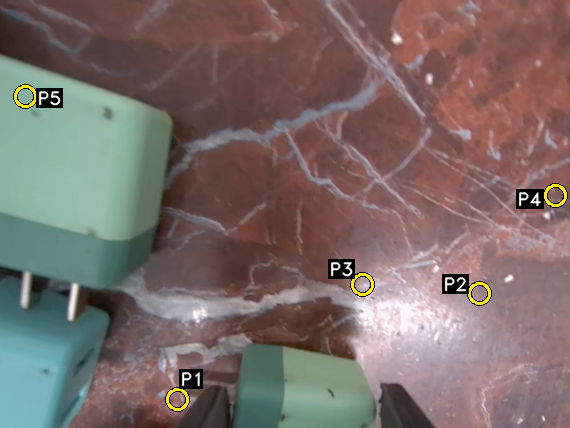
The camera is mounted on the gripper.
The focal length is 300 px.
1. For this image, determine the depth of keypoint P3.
108 millimeters.
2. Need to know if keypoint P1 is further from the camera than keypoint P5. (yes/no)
Yes.
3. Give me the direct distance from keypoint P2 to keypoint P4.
43 millimeters.
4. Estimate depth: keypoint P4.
103 millimeters.
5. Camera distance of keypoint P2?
109 millimeters.
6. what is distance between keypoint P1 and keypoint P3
83 millimeters.
